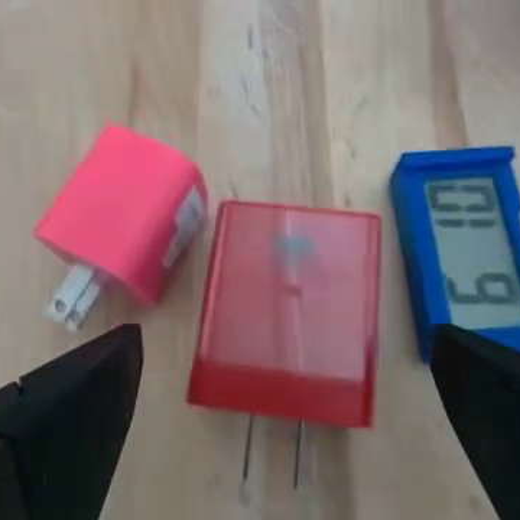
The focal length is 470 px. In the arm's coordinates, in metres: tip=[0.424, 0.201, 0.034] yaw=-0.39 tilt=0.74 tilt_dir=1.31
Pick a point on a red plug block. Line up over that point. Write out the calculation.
Red plug block: at (289, 311)
Spot straight below the gripper: (286, 344)
Error right in the image ≈ 0.001 m
Error up in the image ≈ 0.008 m
Image right, in the arm's axes = (cos(yaw), sin(yaw)) = (cos(-0.39), sin(-0.39)) = (0.925, -0.380)
Image up, in the arm's axes = (-sin(yaw), cos(yaw)) = (0.380, 0.925)
Move = error right · image right + error up · image up = 0.001 · (0.925, -0.380) + 0.008 · (0.380, 0.925) = (0.004, 0.007) m
Goal = tip + move = (0.424, 0.201) + (0.004, 0.007) = (0.428, 0.208) m
Length of the move = √(0.004² + 0.007²) = 0.008 m
Already lined up (within 0.02 m)? 0.008 < 0.02, so yes
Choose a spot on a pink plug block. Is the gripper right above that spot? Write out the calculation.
Pink plug block: at (123, 210)
Spot straight below the gripper: (286, 344)
Error right in the image ≈ -0.041 m
Error up in the image ≈ 0.034 m
Image right, in the arm's axes = (cos(yaw), sin(yaw)) = (cos(-0.39), sin(-0.39)) = (0.925, -0.380)
Image up, in the arm's axes = (-sin(yaw), cos(yaw)) = (0.380, 0.925)
Move = error right · image right + error up · image up = -0.041 · (0.925, -0.380) + 0.034 · (0.380, 0.925) = (-0.025, 0.047) m
Goal = tip + move = (0.424, 0.201) + (-0.025, 0.047) = (0.399, 0.248) m
Length of the move = √((-0.025)² + 0.047²) = 0.053 m
Lined up (within 0.02 m)? 0.053 ≥ 0.02, so no
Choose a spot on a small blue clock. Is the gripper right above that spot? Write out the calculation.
Small blue clock: at (474, 246)
Spot straight below the gripper: (286, 344)
Error right in the image ≈ 0.054 m
Error up in the image ≈ 0.030 m
Image right, in the arm's axes = (cos(yaw), sin(yaw)) = (cos(-0.39), sin(-0.39)) = (0.925, -0.380)
Image up, in the arm's axes = (-sin(yaw), cos(yaw)) = (0.380, 0.925)
Move = error right · image right + error up · image up = 0.054 · (0.925, -0.380) + 0.030 · (0.380, 0.925) = (0.061, 0.007) m
Goal = tip + move = (0.424, 0.201) + (0.061, 0.007) = (0.485, 0.208) m
Length of the move = √(0.061² + 0.007²) = 0.061 m
Lined up (within 0.02 m)? 0.061 ≥ 0.02, so no
